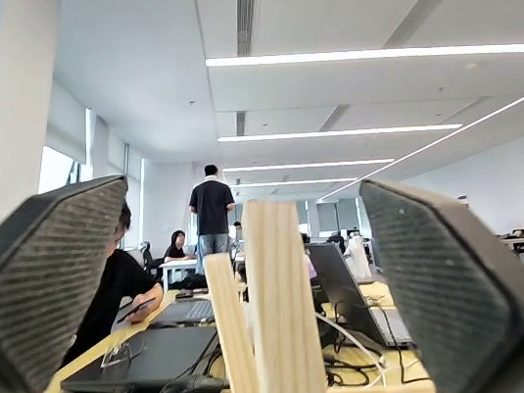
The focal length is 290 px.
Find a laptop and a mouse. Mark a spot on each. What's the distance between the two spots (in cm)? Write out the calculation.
Laptop: pixel (366, 320), depth ≈ 71.5 cm
Mouse: pixel (190, 389), depth ≈ 47.3 cm
Gap in the image plane ≈ 38.1 cm
Depth gap = 71.5 - 47.3 = 24.2 cm
Straight-line distance = sqrt(gap in the image plane^2 + depth gap^2) = sqrt(38.1^2 + 24.2^2) = 45.1 cm
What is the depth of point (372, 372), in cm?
54.5
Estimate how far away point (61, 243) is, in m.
0.064
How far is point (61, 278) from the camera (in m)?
0.064
